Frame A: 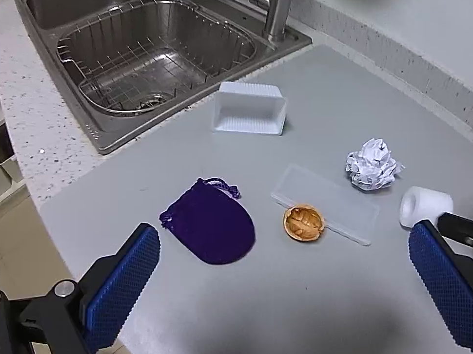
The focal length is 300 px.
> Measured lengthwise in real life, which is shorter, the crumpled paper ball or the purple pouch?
the crumpled paper ball
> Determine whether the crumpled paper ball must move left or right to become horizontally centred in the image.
left
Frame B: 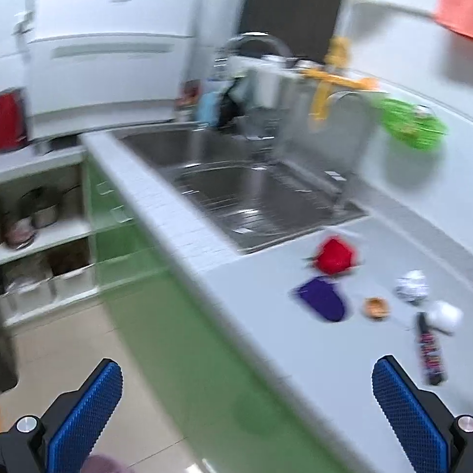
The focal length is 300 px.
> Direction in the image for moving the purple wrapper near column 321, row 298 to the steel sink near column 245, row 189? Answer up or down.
up
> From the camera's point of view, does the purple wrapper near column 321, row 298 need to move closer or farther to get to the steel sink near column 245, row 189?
farther
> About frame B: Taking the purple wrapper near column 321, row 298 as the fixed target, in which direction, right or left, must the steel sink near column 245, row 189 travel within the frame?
right
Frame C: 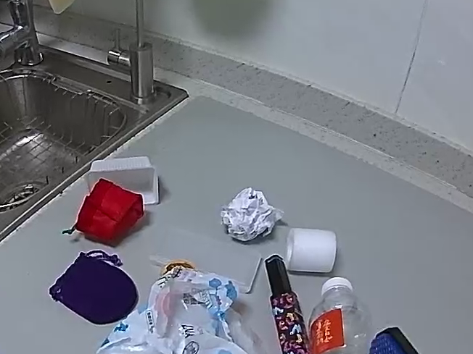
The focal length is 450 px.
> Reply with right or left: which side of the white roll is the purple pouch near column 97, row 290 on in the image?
left
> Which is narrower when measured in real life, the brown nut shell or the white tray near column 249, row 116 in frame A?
the brown nut shell
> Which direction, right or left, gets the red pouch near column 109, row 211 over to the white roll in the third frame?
right
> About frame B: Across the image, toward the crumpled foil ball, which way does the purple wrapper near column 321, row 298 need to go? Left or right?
right
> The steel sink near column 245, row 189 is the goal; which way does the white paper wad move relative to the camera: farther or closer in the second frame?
farther
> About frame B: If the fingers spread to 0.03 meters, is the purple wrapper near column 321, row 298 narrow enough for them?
no
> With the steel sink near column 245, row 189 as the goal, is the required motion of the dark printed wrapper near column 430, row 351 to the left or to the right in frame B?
left
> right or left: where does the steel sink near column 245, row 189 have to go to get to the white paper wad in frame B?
right
